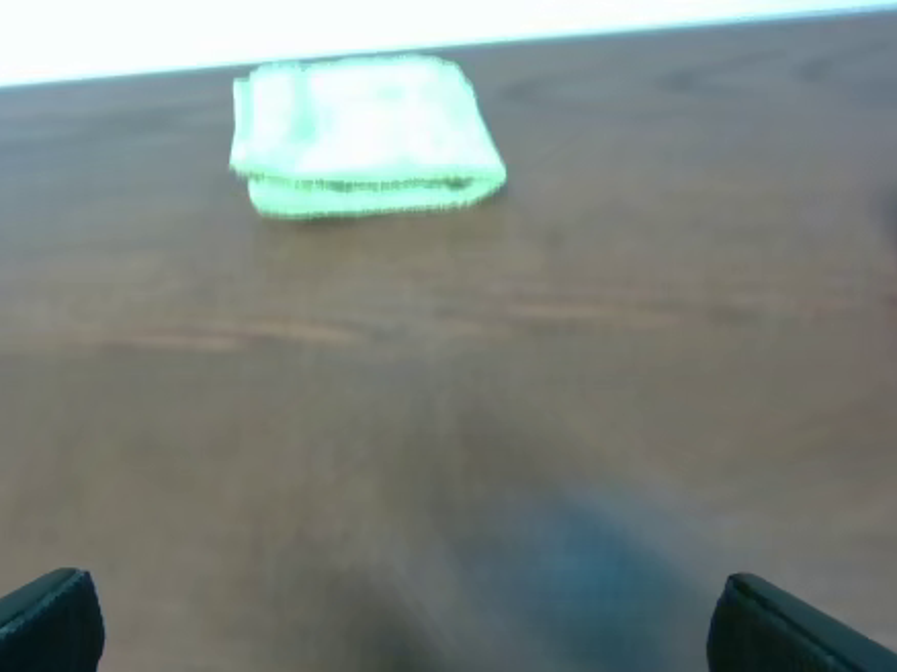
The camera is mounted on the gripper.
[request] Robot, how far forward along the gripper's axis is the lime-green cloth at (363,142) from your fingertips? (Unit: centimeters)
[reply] 32.8
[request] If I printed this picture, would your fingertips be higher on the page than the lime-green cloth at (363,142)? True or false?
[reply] False
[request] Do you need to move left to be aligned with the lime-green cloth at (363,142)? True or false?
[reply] True
